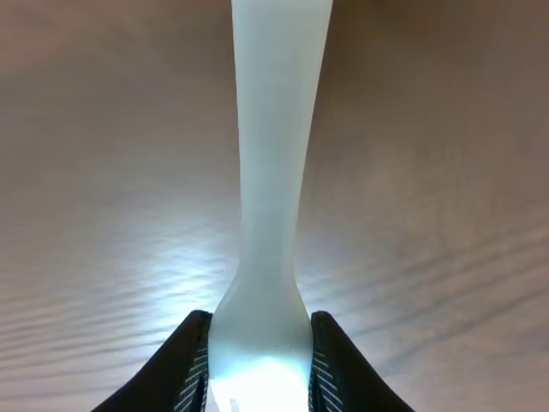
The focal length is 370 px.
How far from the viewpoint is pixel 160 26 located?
0.153m

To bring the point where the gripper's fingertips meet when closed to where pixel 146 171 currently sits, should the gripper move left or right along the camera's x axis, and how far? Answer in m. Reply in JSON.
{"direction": "left", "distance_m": 0.054}

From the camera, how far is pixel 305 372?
98mm

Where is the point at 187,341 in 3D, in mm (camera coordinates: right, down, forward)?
(-19, 30, 80)

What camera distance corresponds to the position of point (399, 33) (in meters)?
0.151

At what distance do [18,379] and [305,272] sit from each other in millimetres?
174

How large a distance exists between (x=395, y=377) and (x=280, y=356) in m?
0.123

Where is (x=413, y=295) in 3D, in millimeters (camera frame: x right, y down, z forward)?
(66, 43, 180)

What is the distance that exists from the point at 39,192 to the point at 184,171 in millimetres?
73

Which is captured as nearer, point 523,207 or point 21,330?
point 523,207

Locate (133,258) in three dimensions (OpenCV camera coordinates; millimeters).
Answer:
(-70, 26, 180)

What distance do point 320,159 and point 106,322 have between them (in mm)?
137

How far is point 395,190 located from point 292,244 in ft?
0.172

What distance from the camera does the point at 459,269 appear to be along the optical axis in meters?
0.175

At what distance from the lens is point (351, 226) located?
0.563 feet

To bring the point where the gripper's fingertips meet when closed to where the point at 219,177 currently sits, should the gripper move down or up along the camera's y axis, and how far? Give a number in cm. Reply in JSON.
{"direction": "up", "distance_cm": 4.7}

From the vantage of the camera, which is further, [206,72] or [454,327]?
[454,327]

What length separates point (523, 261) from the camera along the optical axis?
17.3cm

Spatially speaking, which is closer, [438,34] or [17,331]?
[438,34]

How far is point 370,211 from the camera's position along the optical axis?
170mm

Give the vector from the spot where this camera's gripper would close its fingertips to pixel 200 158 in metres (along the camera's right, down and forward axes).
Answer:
(-0.029, -0.056, 0.071)

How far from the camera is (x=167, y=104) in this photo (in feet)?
0.527

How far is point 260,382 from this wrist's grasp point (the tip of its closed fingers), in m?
0.013

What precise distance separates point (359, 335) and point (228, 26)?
155 mm

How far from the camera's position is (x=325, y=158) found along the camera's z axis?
0.164 m
